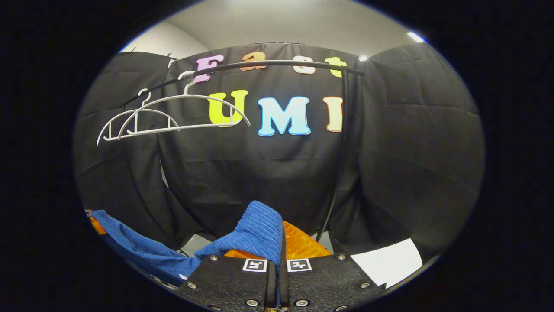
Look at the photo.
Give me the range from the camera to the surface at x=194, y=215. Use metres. Seen from the camera, the surface at x=194, y=215 lies at a depth of 0.940 m.
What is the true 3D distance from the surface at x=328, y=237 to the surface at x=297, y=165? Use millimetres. The estimated distance from the surface at x=297, y=165 to the surface at x=328, y=237 is 911 mm.
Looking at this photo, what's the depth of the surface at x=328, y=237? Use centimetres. The camera is separated from the surface at x=328, y=237 by 109.2 cm.
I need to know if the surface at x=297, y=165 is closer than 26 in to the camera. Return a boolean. false
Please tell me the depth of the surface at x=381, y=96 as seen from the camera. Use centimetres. The estimated depth of the surface at x=381, y=96 from the camera is 64.9 cm.
